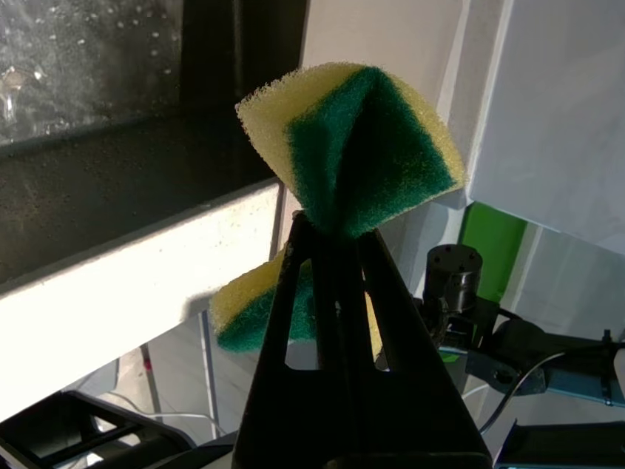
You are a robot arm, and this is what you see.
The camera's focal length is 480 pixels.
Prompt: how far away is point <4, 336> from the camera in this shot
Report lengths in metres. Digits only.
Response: 0.305

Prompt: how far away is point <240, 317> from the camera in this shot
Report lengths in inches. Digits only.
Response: 5.5

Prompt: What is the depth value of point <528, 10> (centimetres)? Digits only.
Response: 54.9

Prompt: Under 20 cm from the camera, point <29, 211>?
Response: nope

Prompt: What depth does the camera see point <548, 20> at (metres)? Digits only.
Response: 0.541

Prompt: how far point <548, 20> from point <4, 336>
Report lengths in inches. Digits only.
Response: 23.7

